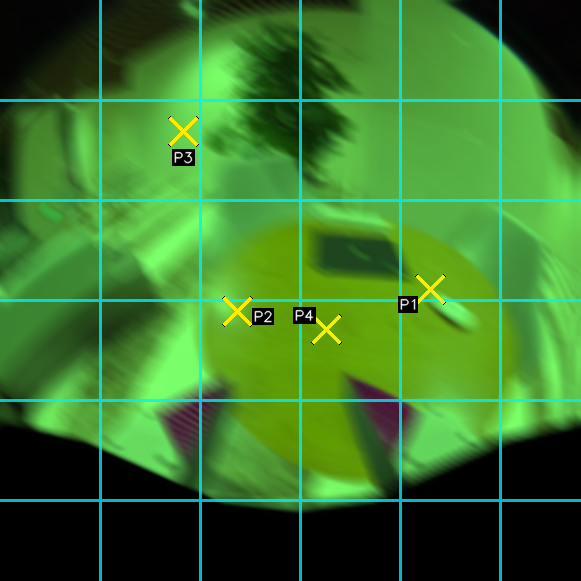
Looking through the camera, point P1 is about 519 mm away.
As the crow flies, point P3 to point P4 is 4670 mm.
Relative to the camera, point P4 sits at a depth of 439 mm.
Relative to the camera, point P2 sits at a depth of 477 mm.
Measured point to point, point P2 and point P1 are 460 mm apart.
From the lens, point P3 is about 3328 mm away.
